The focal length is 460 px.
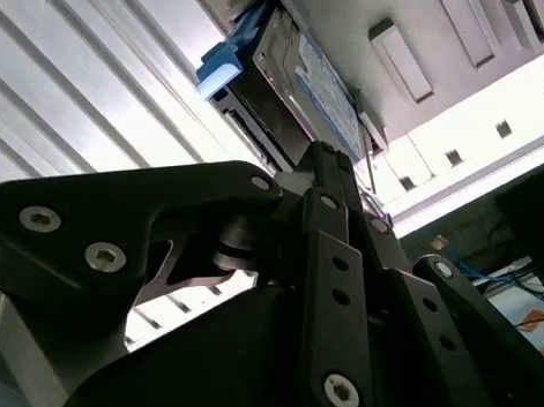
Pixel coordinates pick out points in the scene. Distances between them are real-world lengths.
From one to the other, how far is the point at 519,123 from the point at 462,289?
0.258 metres

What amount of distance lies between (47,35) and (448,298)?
31.4 cm

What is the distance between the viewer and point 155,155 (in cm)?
35.7

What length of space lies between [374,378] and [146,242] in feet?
0.151

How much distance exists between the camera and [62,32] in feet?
1.024

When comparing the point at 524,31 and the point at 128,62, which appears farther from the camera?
the point at 128,62

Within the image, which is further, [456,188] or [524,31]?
[456,188]

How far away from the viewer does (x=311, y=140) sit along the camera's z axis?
0.172 metres

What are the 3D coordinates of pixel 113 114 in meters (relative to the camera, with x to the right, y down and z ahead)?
(-0.116, -0.066, 0.341)

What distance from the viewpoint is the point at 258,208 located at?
11.0cm

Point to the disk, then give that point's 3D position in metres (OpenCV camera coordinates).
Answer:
[300, 87], at (0.012, -0.049, 0.190)

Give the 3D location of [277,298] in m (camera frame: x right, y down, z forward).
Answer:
(0.001, 0.018, 0.088)

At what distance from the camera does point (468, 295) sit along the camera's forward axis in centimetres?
11.1

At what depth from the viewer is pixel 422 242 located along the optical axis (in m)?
1.369

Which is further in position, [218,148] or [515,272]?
[515,272]

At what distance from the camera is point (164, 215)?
0.093 m

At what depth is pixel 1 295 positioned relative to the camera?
76 mm

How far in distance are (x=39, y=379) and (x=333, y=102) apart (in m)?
0.194
